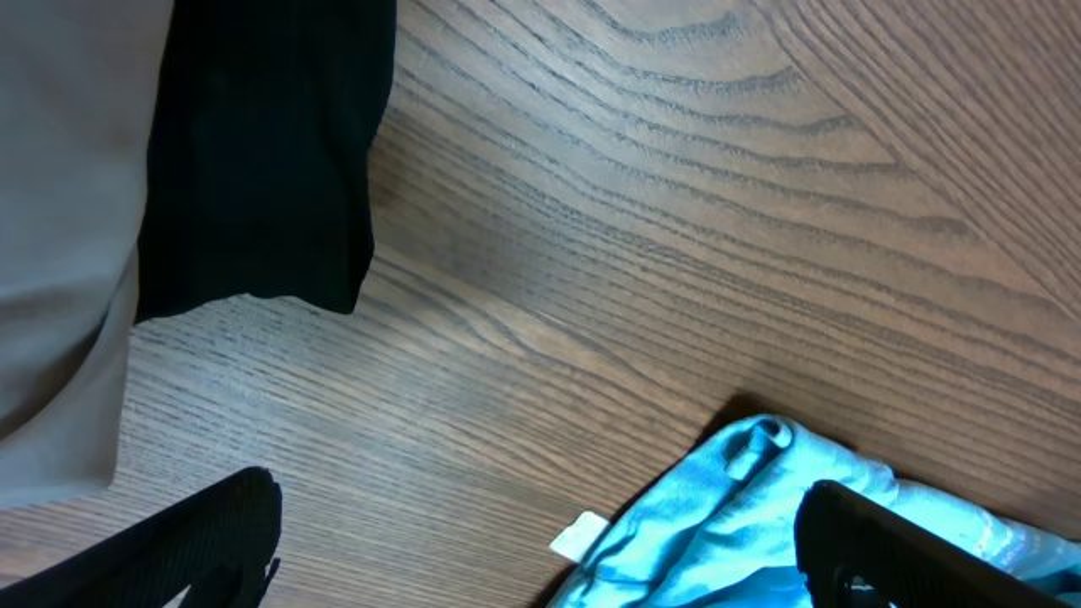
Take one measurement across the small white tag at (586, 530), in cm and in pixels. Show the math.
Real span ~ 2.6 cm
Endpoints: (561, 555), (600, 517)
Apparent span = sqrt((600 - 561)**2 + (555 - 517)**2) = 54 px
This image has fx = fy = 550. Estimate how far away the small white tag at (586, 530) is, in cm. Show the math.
Distance from the camera = focal length * real span / apparent span = 550 * 2.6 / 54 = 26.5 cm
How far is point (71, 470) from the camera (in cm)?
9.5
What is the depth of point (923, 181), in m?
0.220
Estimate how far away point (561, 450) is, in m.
0.233
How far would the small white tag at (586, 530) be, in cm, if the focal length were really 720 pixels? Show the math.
Distance from the camera = focal length * real span / apparent span = 720 * 2.6 / 54 = 34.7 cm
